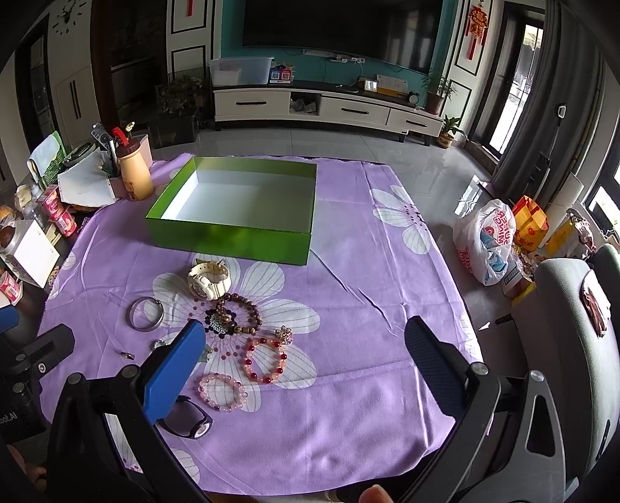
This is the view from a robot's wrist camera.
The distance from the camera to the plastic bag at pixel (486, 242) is 83.8 centimetres.
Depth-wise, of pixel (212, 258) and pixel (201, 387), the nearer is pixel (201, 387).
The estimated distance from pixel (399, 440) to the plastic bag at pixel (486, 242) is 96.3 centimetres.
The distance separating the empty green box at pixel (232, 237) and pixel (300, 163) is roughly 21.7 centimetres.
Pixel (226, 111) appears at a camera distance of 156.5 centimetres.
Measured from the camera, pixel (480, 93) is 168.5 centimetres away.
